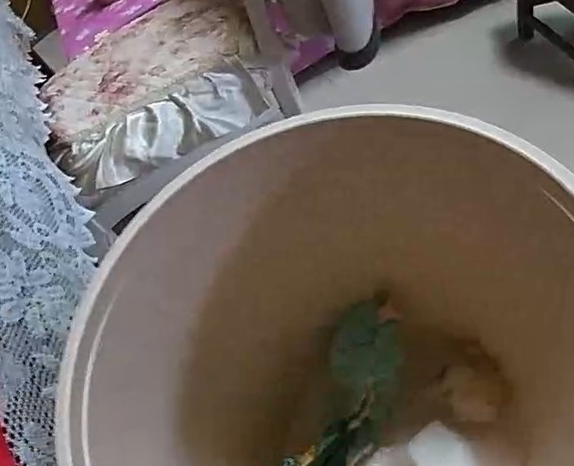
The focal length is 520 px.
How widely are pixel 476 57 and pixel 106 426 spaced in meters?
1.33

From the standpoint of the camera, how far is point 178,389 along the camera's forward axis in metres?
0.30

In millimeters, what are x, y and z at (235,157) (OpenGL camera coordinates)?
(-27, 40, -270)

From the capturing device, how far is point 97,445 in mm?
222

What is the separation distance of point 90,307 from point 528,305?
0.24 meters

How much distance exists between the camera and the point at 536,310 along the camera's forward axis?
26.6 cm

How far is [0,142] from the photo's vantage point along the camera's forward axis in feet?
1.53

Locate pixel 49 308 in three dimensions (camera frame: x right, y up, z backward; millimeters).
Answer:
(-176, -46, -352)

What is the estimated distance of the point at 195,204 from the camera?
27.6 centimetres

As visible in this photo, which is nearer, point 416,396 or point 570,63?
point 416,396

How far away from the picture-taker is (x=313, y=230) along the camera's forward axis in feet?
1.03

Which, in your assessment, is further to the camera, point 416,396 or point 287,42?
point 287,42

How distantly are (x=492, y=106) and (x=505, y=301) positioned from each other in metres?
1.01

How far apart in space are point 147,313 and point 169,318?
18mm

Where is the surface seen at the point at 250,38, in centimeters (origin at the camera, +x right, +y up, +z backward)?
(-6.3, 32.0, -79.8)

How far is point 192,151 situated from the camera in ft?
2.53

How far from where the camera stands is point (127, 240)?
10.24 inches

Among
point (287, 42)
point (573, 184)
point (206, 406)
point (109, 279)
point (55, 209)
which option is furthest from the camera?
point (287, 42)

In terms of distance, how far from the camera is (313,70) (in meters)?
1.41

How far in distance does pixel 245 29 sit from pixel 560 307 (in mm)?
718

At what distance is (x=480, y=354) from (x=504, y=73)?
1083 mm

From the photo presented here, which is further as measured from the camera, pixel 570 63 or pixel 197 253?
pixel 570 63

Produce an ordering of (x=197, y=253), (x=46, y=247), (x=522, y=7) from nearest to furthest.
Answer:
(x=197, y=253) < (x=46, y=247) < (x=522, y=7)
